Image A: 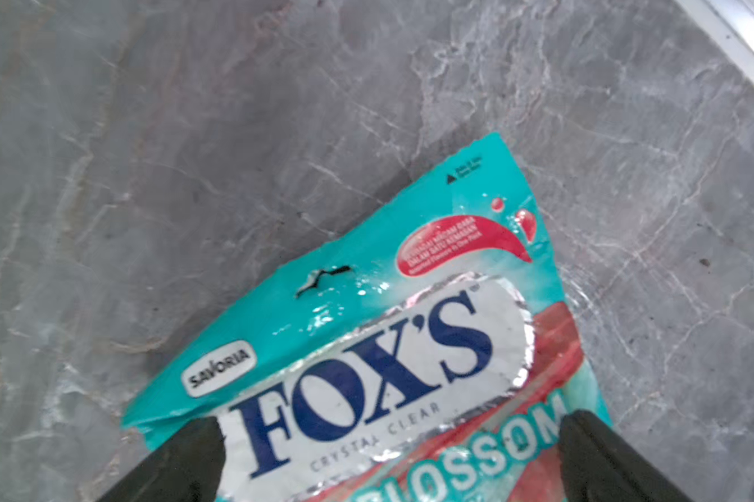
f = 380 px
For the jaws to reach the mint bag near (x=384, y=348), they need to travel 0.2 cm left, 1.5 cm up and 1.7 cm forward.
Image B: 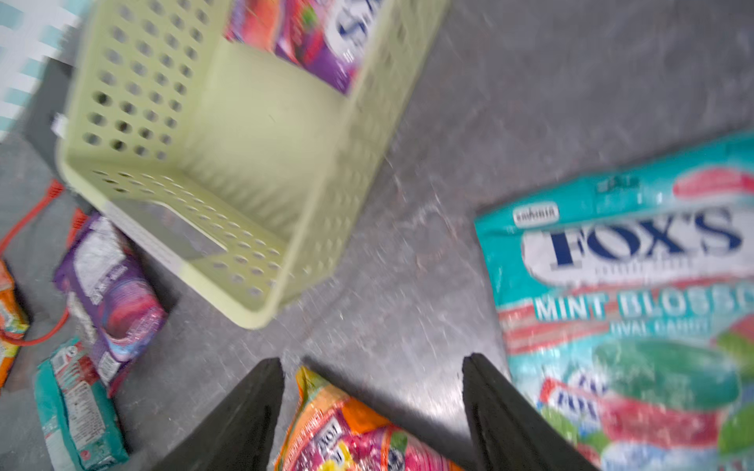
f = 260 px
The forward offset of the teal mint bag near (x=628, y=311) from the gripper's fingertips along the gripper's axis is 3.8 cm.
